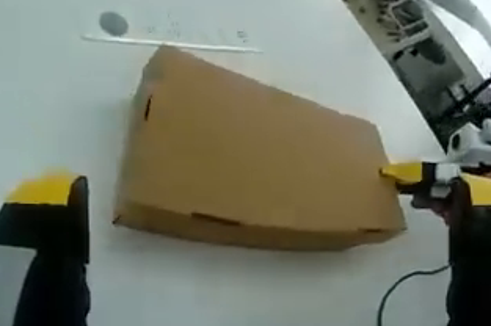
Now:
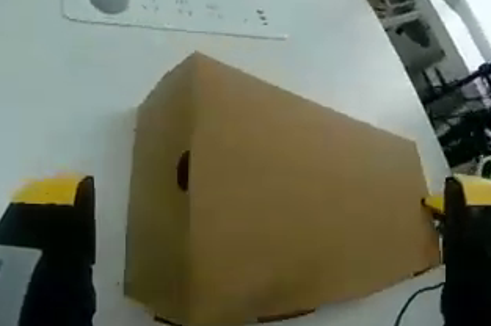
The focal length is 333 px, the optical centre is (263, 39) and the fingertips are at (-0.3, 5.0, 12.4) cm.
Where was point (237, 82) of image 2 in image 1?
[198, 63]
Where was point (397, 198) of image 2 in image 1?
[353, 167]
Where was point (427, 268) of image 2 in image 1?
[388, 230]
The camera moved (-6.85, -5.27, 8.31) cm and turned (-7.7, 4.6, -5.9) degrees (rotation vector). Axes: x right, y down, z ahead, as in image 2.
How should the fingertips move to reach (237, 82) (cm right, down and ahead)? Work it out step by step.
Match in image 1: (198, 63)
Lens distortion: small
Without the rotation = (198, 63) rotated by (7.7, -4.6, 5.9) degrees = (170, 10)
Shift in y = 10 - 82 = -72 px
Pixels from centre = 10 - 39 = -29 px
Depth = (focal length · move down - pixels from centre · move ahead) / shift = (333 · (-5.27) - (-29) · 8.31) / (-72) = (-1754.91 - (-240.99)) / (-72) = -1513.92 / (-72) = 21.0 cm
Right of the camera = (x - centre x) · depth / focal length = (237 - 263) · 21.0 / 333 = -1.6 cm
Down from the camera = (y - centre y) · depth / focal length = (82 - 39) · 21.0 / 333 = 2.7 cm
From the fingertips = (right, down, depth) - fingertips = (-1.6, 2.7, 21.0) - (-0.3, 5.0, 12.4) = (-1.3, -2.3, 8.6) cm
If I closed now, would that point be between the fingertips? no
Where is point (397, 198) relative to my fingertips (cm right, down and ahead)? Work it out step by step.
Match in image 1: (353, 167)
Lens distortion: too large to triangulate
Depth ≈ 26.4 cm
Right of the camera ≈ 12.4 cm
Down from the camera ≈ 14.7 cm
From the fingertips = (right, down, depth) - fingertips = (12.4, 14.7, 26.4) - (-0.3, 5.0, 12.4) = (12.7, 9.7, 14.0) cm
If I closed now, would that point be between the fingertips? no
